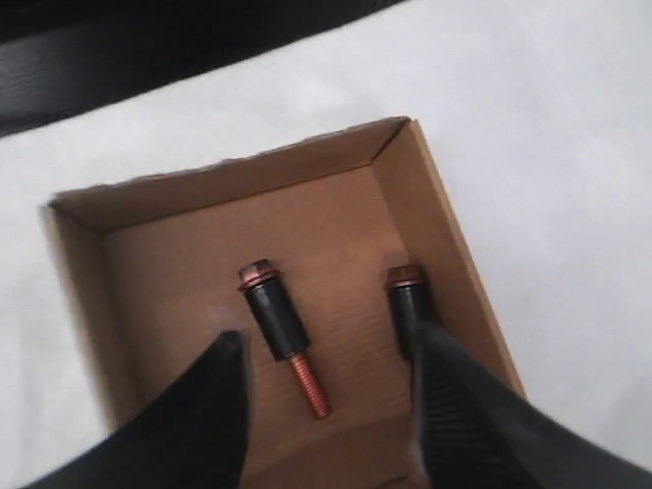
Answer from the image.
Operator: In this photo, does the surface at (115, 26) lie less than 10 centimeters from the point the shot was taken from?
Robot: no
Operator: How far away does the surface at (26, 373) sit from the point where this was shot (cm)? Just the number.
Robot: 22.9
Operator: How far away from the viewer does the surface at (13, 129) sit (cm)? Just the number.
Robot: 25.5
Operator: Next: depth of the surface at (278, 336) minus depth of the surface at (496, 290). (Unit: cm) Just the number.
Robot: -4.3
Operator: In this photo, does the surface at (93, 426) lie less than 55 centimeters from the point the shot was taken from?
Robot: yes
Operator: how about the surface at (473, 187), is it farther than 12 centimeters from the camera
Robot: yes
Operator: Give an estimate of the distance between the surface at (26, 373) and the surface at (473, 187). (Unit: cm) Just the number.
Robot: 24.8
